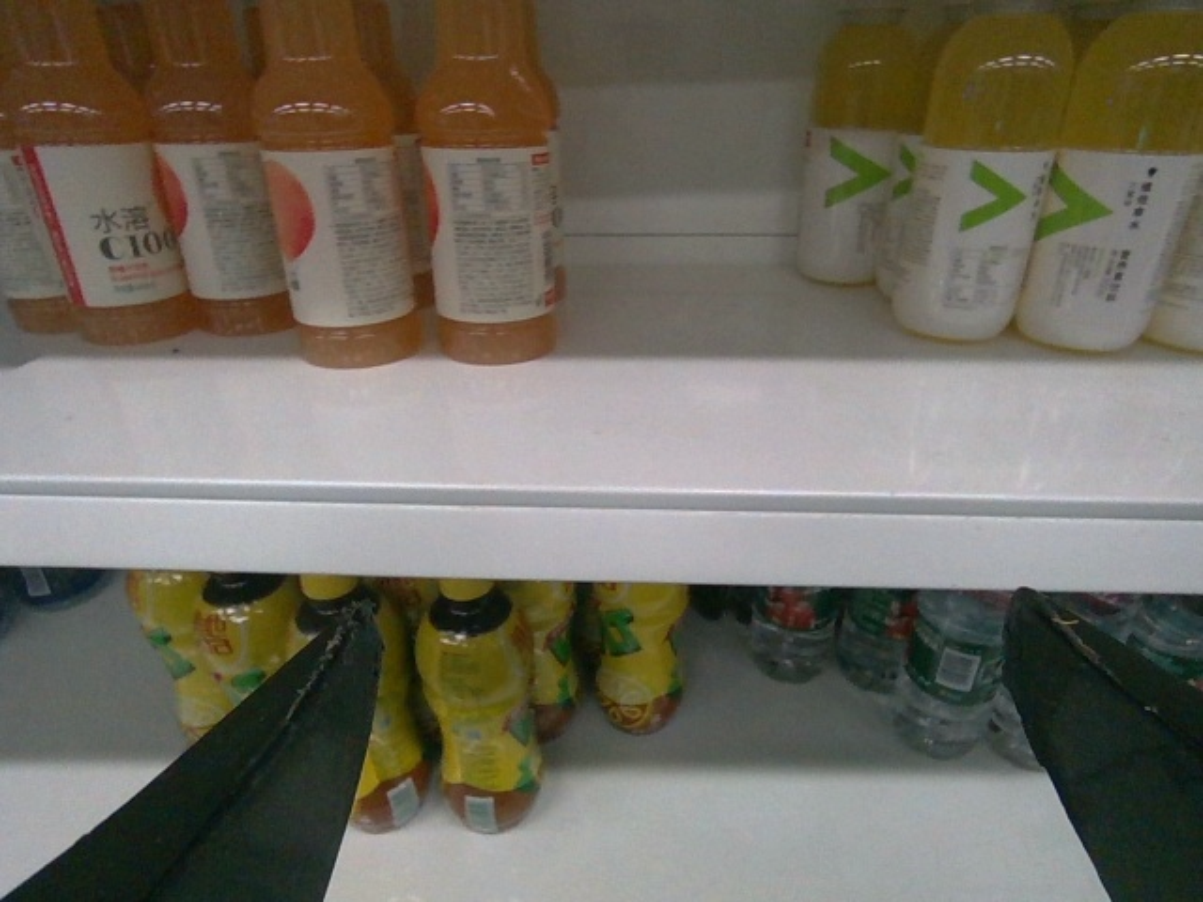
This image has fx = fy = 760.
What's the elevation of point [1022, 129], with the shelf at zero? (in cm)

11.1 centimetres.

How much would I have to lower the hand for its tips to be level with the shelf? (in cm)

7.8 centimetres.

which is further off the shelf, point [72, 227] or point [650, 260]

Point [72, 227].

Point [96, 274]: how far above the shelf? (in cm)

3.9 centimetres.

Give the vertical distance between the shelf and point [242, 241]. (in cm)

5.2 centimetres.

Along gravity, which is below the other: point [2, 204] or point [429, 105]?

Point [2, 204].

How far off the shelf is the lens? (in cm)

14.8 centimetres.

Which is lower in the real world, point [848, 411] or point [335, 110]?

Point [848, 411].

